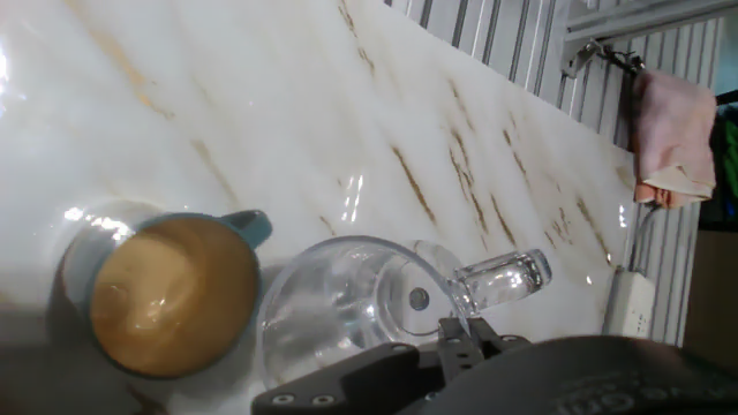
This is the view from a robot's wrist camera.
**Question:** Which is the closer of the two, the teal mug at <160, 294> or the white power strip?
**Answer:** Between the teal mug at <160, 294> and the white power strip, the one more in the foreground is the teal mug.

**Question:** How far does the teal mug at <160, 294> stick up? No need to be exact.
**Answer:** As it sits, the teal mug at <160, 294> is 10 centimeters tall.

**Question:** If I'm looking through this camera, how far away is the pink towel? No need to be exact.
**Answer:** The pink towel is at a depth of 73 centimeters.

